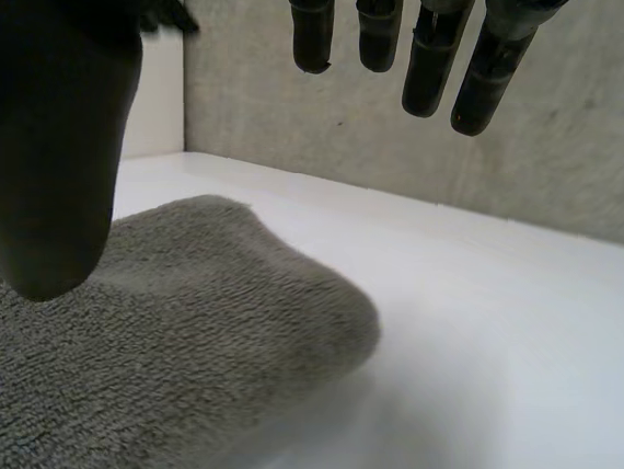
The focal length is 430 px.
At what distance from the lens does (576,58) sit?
548mm

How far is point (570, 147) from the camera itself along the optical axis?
56.2 cm

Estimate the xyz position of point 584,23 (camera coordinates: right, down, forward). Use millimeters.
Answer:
(339, -263, 540)

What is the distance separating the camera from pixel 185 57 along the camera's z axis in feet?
2.718

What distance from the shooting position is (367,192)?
70.6cm

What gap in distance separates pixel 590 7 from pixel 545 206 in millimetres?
251

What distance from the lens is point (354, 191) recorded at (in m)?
0.706

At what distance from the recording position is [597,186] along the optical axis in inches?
21.70

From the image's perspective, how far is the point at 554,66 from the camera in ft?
1.841

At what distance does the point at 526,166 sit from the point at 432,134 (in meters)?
0.137

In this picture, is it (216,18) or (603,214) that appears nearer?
(603,214)

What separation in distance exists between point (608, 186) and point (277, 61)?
1.837 ft

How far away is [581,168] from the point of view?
1.830ft

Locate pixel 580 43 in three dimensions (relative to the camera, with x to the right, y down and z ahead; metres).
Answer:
(0.337, -0.240, 0.544)

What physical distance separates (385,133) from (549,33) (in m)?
0.251

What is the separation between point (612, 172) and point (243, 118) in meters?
0.609

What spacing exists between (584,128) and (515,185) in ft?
0.345

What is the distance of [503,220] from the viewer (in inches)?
24.17

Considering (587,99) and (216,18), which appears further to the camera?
(216,18)

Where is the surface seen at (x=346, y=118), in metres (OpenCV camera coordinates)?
(0.058, -0.195, 0.725)
